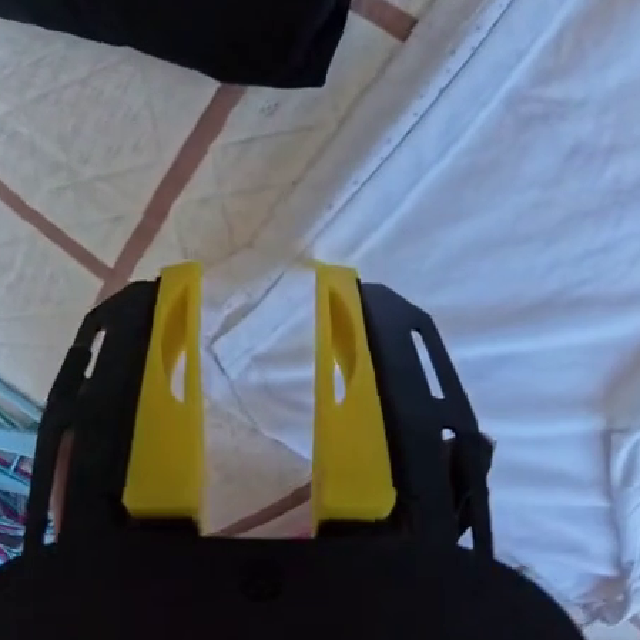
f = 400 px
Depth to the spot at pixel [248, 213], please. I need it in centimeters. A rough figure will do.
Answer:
19 cm
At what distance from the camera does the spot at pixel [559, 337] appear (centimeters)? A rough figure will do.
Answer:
19 cm
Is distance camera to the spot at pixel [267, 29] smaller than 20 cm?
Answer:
yes
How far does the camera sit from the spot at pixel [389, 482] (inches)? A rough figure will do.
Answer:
3 in
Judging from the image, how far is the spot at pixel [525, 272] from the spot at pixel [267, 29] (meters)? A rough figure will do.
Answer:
0.15 m
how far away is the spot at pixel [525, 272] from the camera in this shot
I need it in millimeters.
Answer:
177 mm
